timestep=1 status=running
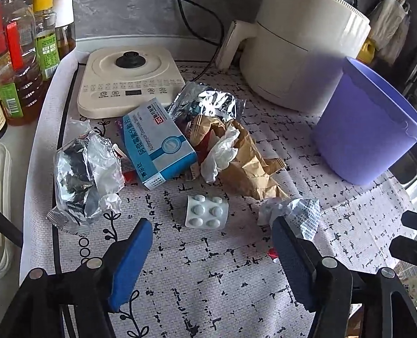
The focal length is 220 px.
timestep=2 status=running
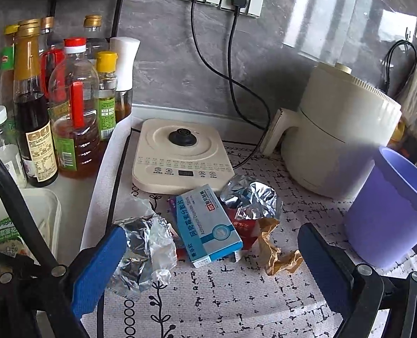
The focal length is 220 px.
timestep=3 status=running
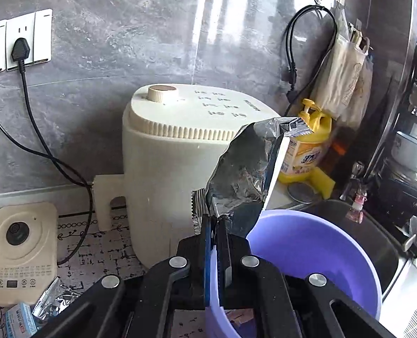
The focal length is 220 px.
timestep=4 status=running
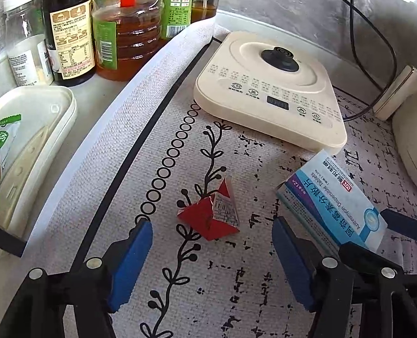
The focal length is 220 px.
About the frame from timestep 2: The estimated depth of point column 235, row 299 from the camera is 220 millimetres.
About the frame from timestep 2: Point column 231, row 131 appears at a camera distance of 527 millimetres.
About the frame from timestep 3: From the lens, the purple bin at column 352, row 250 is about 208 millimetres away.
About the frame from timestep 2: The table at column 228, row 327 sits 189 millimetres from the camera.
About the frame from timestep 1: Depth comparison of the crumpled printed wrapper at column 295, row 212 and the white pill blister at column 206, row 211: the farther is the white pill blister.
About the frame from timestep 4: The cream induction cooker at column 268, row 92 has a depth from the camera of 213 millimetres.
